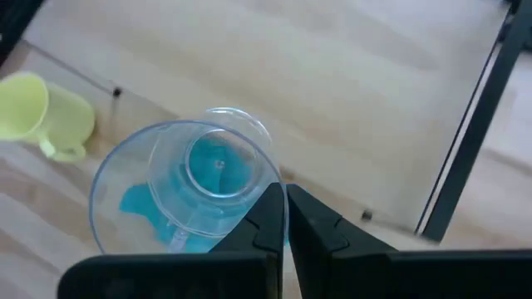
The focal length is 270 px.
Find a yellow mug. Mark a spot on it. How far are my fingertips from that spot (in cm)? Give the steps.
Where the fingertips would meet: at (291, 194), depth ≈ 10.9 cm
Yellow mug: at (46, 115), depth ≈ 32.2 cm
Forward = object depth − fingertip depth = 32.2 − 10.9 = 21.3 cm
Right of the fingertips ≈ -27.2 cm
Down from the fingertips ≈ -5.7 cm
Total distance = √(forward² + right² + down²) = √(21.3² + (-27.2)² + (-5.7)²) = 35.0 cm
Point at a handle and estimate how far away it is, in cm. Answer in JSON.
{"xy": [72, 154], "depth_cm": 38.3}
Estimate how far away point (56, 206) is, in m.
0.392
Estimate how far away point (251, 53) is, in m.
0.235
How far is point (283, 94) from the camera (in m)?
0.224
